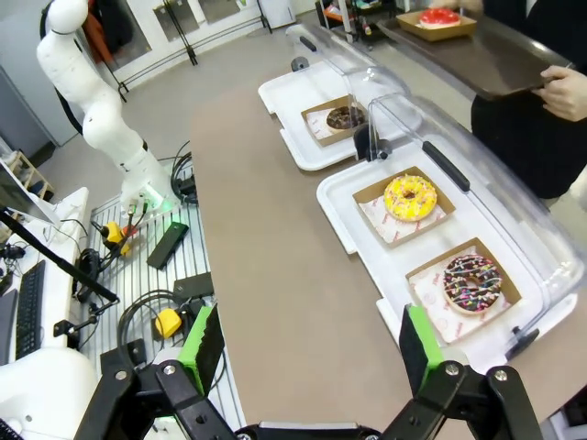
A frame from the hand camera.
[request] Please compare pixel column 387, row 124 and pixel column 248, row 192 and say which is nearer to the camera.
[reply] pixel column 387, row 124
